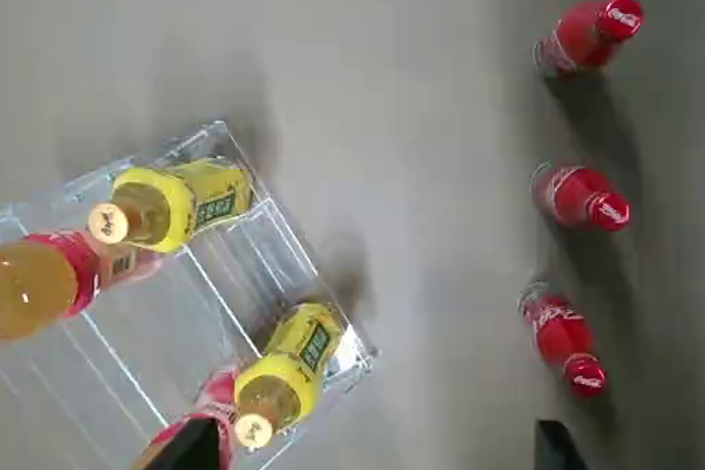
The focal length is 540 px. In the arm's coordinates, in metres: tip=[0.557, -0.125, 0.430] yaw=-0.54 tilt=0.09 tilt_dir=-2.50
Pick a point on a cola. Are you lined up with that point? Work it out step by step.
Cola: at (580, 192)
Spot straight below the gripper: (421, 219)
Gap right in the image ≈ 0.132 m
Gap up in the image ≈ 0.041 m
Image right, in the arm's axes = (cos(yaw), sin(yaw)) = (cos(-0.54), sin(-0.54)) = (0.858, -0.514)
Image up, in the arm's axes = (-sin(yaw), cos(yaw)) = (0.514, 0.858)
Move = gap right × image right + gap up × image up = 0.132 × (0.858, -0.514) + 0.041 × (0.514, 0.858) = (0.134, -0.033) m
New position = tip + move = (0.557, -0.125) + (0.134, -0.033) = (0.691, -0.158) m
Distance to move = √(0.134² + (-0.033)²) = 0.138 m
Lined up (within 0.02 m)? 0.138 ≥ 0.02, so no
